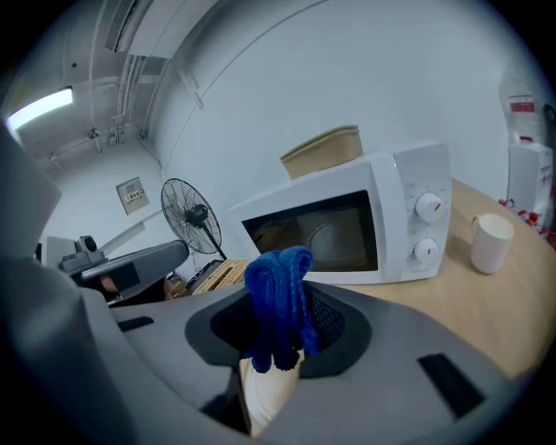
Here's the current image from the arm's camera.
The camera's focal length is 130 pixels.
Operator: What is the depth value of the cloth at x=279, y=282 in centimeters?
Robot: 8.5
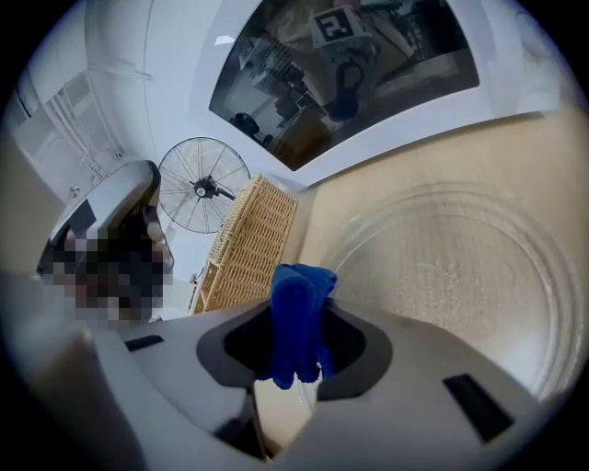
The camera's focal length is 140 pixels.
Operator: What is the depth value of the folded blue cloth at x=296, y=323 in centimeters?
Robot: 8.6
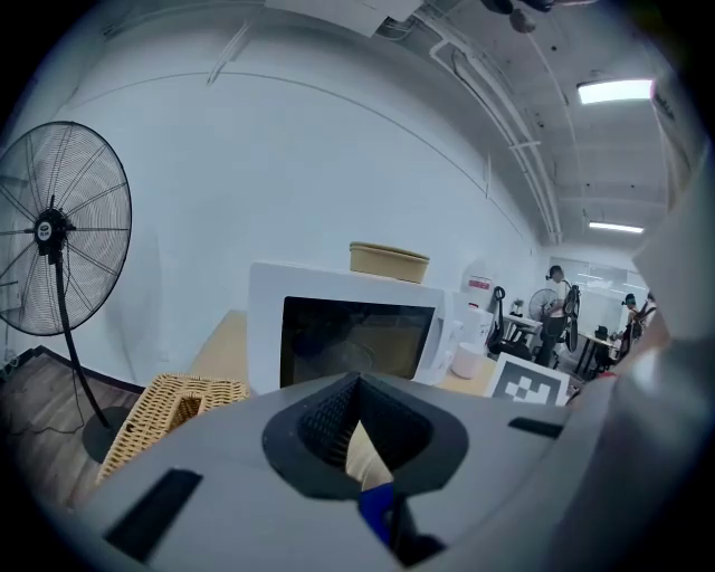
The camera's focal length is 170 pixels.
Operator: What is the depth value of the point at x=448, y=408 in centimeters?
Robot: 5.9
